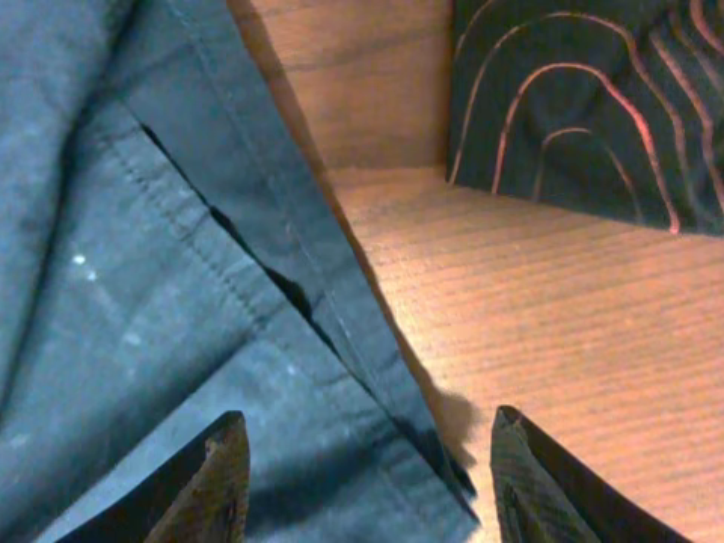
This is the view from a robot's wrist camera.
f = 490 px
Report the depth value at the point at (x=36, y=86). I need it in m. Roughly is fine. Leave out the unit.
0.14
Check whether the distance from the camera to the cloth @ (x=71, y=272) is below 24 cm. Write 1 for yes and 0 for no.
1
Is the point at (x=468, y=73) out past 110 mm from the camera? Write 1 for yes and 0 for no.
1
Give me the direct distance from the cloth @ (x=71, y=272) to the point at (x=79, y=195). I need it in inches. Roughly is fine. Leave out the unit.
1
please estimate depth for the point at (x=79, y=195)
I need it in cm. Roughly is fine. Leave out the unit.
15
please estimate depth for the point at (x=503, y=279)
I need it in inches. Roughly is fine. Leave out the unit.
6
